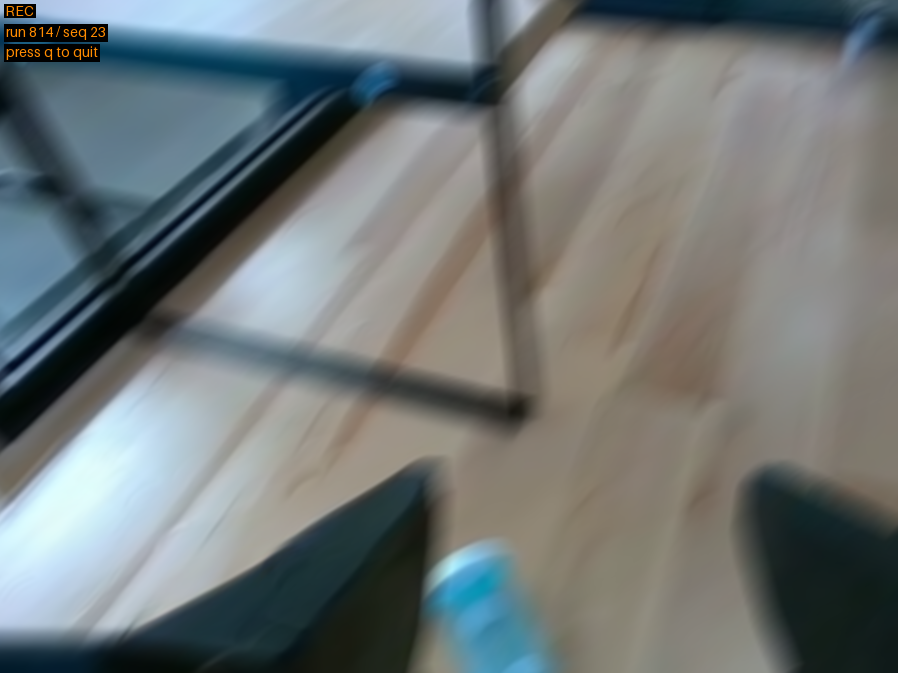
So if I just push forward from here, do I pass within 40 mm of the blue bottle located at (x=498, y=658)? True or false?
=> False
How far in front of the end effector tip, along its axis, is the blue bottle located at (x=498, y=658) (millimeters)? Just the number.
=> 73
